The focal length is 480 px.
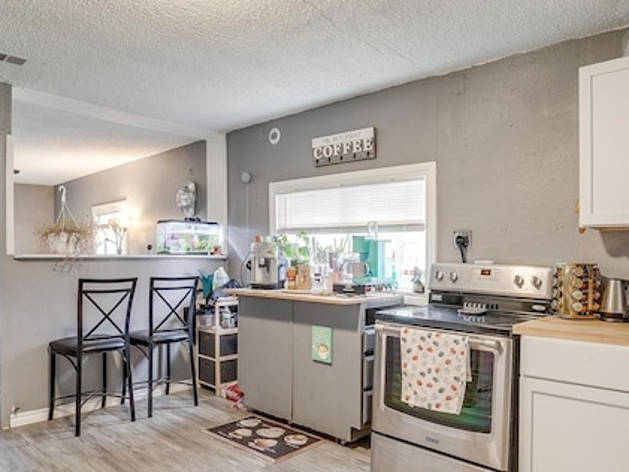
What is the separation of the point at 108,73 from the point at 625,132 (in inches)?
122

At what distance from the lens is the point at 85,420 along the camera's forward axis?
3.51 metres

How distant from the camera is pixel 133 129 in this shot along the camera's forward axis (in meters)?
4.72

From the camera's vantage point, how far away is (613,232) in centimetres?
241

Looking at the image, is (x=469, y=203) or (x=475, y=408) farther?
(x=469, y=203)

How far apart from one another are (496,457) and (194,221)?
3546 mm

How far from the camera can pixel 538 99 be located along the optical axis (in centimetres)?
270

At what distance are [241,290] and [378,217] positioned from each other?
1.17 meters

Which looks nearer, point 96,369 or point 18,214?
point 96,369

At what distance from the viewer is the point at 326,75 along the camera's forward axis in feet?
10.7

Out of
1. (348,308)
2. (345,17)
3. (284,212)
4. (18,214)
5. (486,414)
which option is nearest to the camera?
(486,414)

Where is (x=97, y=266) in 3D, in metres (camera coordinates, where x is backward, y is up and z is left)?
(-3.93, -0.25, 1.74)

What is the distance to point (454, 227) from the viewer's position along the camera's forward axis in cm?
306

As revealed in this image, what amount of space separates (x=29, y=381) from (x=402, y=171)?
3.09 metres

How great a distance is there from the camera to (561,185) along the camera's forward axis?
259 centimetres

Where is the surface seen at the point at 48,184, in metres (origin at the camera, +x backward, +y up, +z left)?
(-8.55, 0.87, 4.59)

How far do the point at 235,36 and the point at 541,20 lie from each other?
1610 millimetres

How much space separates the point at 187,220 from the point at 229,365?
4.96ft

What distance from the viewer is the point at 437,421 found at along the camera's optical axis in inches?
88.7

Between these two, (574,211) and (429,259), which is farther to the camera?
(429,259)

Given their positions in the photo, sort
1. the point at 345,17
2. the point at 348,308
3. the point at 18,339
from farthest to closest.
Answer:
the point at 18,339 > the point at 348,308 > the point at 345,17

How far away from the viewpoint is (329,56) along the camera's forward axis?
294 centimetres

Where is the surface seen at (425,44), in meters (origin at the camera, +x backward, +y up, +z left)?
(-2.73, 1.08, -0.63)
